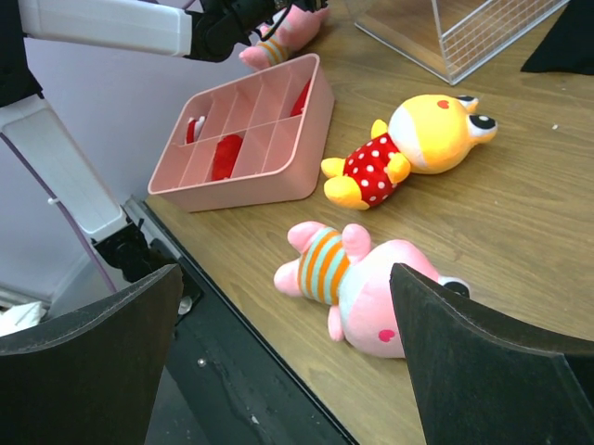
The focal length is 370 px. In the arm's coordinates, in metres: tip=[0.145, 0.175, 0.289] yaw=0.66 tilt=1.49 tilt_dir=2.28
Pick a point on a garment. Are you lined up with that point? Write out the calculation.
Garment: at (366, 166)
Spot straight below the gripper: (434, 386)
Gap right in the picture ≈ -0.016 m
Gap up in the picture ≈ 0.236 m
Picture right, in the arm's axes = (cos(yaw), sin(yaw)) = (cos(0.66), sin(0.66)) = (0.790, 0.613)
Picture up, in the arm's axes = (-sin(yaw), cos(yaw)) = (-0.613, 0.790)
Move = gap right * picture right + gap up * picture up = -0.016 * (0.790, 0.613) + 0.236 * (-0.613, 0.790) = (-0.157, 0.177) m
New position = tip + move = (0.145, 0.175) + (-0.157, 0.177) = (-0.012, 0.352) m
Length of the move = sqrt((-0.157)^2 + 0.177^2) = 0.237 m
Lined up (within 0.02 m)? 0.237 >= 0.02, so no
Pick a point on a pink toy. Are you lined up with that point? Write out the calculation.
Pink toy: at (339, 273)
Spot straight below the gripper: (434, 386)
Gap right in the picture ≈ -0.060 m
Gap up in the picture ≈ 0.105 m
Picture right, in the arm's axes = (cos(yaw), sin(yaw)) = (cos(0.66), sin(0.66)) = (0.790, 0.613)
Picture up, in the arm's axes = (-sin(yaw), cos(yaw)) = (-0.613, 0.790)
Move = gap right * picture right + gap up * picture up = -0.060 * (0.790, 0.613) + 0.105 * (-0.613, 0.790) = (-0.112, 0.046) m
New position = tip + move = (0.145, 0.175) + (-0.112, 0.046) = (0.033, 0.221) m
Length of the move = sqrt((-0.112)^2 + 0.046^2) = 0.121 m
Lined up (within 0.02 m)? 0.121 >= 0.02, so no
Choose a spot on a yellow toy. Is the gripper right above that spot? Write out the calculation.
Yellow toy: at (432, 132)
Spot straight below the gripper: (434, 386)
Gap right in the picture ≈ 0.066 m
Gap up in the picture ≈ 0.236 m
Picture right, in the arm's axes = (cos(yaw), sin(yaw)) = (cos(0.66), sin(0.66)) = (0.790, 0.613)
Picture up, in the arm's axes = (-sin(yaw), cos(yaw)) = (-0.613, 0.790)
Move = gap right * picture right + gap up * picture up = 0.066 * (0.790, 0.613) + 0.236 * (-0.613, 0.790) = (-0.093, 0.227) m
New position = tip + move = (0.145, 0.175) + (-0.093, 0.227) = (0.052, 0.402) m
Length of the move = sqrt((-0.093)^2 + 0.227^2) = 0.245 m
Lined up (within 0.02 m)? 0.245 >= 0.02, so no
